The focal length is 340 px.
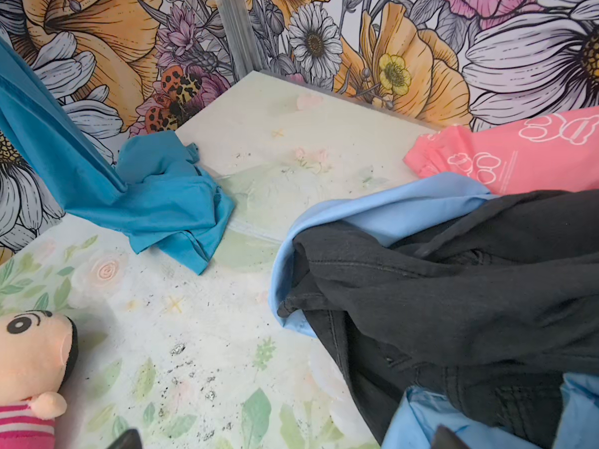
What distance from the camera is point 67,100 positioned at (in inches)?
22.07

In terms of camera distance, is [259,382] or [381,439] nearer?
[381,439]

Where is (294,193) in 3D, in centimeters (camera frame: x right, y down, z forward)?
(-0.8, -4.0, 49.7)

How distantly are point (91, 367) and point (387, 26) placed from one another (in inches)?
23.22

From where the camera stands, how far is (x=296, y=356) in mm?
347

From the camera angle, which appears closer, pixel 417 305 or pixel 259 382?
pixel 417 305

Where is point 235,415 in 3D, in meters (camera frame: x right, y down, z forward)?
(-0.065, 0.181, 0.321)

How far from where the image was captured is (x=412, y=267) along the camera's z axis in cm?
25.0

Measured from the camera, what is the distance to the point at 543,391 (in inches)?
8.41

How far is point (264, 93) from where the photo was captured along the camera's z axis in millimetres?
685

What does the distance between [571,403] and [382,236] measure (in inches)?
6.76

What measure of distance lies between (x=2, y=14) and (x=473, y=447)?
715 mm

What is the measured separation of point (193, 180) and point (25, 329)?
257 mm

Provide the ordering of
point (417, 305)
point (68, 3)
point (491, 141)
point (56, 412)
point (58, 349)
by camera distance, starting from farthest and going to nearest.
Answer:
1. point (68, 3)
2. point (491, 141)
3. point (58, 349)
4. point (56, 412)
5. point (417, 305)

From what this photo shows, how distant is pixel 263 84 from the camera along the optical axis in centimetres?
70.3

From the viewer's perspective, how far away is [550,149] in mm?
375

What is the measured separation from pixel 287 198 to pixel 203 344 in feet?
0.730

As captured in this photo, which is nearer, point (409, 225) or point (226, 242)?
point (409, 225)

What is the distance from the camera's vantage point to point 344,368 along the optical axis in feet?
0.973

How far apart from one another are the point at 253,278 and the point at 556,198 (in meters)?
0.309

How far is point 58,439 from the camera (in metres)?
0.338

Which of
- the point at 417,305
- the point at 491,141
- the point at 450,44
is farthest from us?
the point at 450,44

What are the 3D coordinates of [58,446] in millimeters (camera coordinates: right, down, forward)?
(-261, 225, 333)
